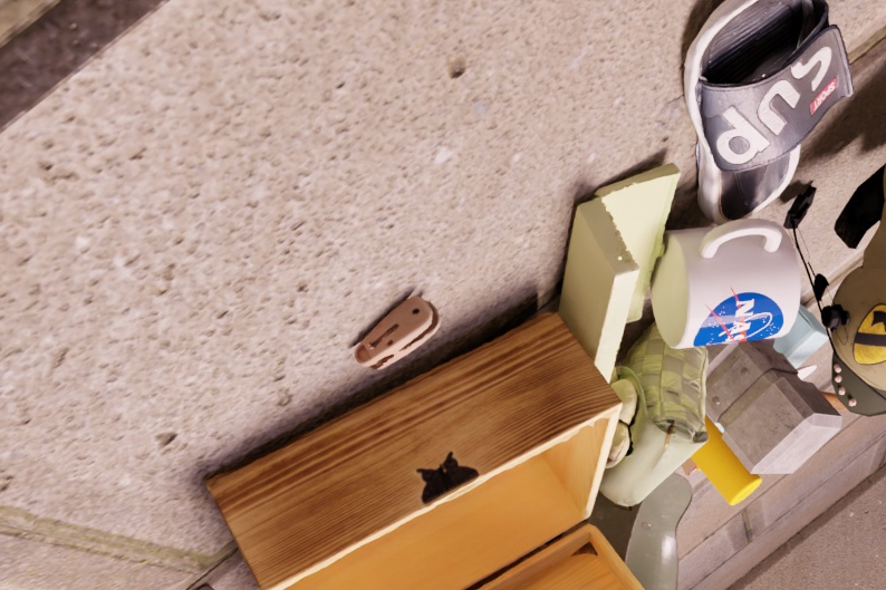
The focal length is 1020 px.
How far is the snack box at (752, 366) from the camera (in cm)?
118.2
